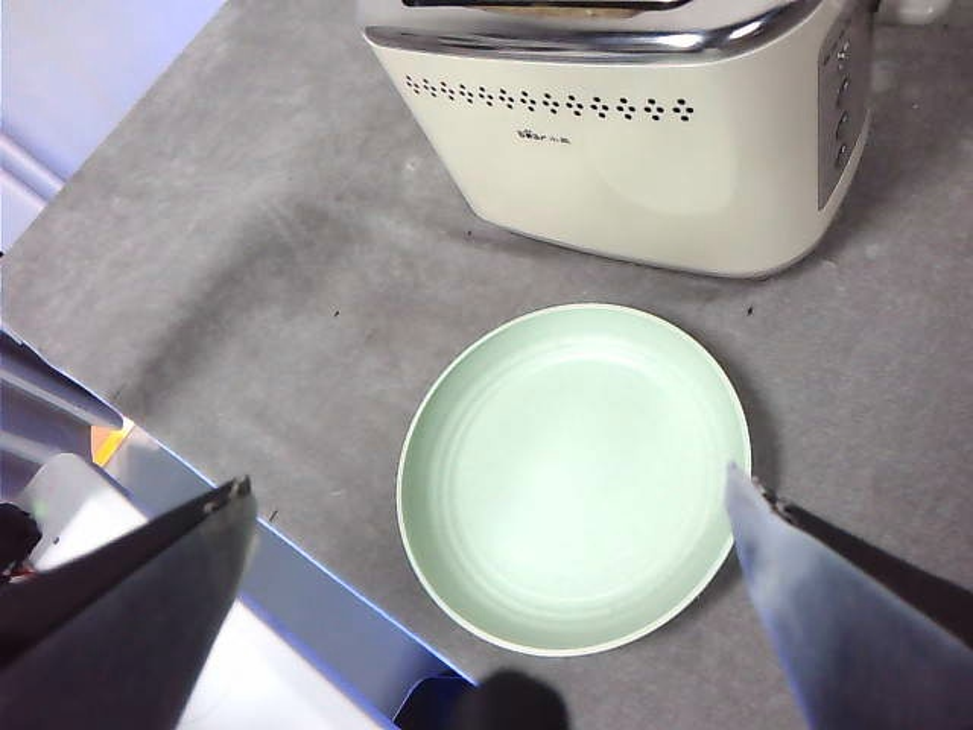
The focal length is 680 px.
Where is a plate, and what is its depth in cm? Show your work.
Pixel: (576, 473)
Edge pixels: (526, 655), (615, 305)
Apparent size = √((615 - 526)² + (655 - 305)²) = 361 px
Actual size ≈ 20.2 cm
Depth = focal length × actual size / apparent size = 680 × 20.2 / 361 = 38.0 cm
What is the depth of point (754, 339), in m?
0.40
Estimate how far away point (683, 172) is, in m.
0.33
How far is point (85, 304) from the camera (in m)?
0.66
